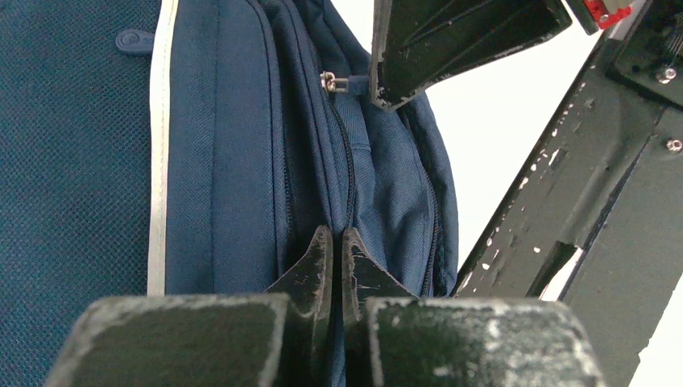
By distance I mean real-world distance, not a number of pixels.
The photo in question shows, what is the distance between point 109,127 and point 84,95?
0.02 metres

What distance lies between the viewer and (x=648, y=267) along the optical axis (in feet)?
0.78

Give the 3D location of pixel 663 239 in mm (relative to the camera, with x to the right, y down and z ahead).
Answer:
(226, 32, 242)

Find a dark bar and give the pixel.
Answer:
[596, 201]

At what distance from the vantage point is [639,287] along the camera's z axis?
23.5 centimetres

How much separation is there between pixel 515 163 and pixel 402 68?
6.33 inches

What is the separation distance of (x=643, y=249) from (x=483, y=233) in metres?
0.11

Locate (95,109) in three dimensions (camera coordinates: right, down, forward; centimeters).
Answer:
(-11.5, -4.0, 15.9)

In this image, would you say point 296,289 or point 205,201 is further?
point 205,201

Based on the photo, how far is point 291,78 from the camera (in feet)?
0.54

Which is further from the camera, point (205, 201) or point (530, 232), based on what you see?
point (530, 232)

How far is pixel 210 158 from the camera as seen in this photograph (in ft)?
0.50

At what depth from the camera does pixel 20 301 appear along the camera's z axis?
0.462ft

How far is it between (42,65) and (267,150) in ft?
0.40

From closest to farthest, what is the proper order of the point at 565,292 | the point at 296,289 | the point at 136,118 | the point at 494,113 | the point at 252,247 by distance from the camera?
the point at 296,289, the point at 252,247, the point at 136,118, the point at 565,292, the point at 494,113

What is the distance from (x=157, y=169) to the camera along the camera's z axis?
148 mm

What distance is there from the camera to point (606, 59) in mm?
276

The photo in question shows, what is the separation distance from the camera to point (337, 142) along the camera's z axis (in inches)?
6.24
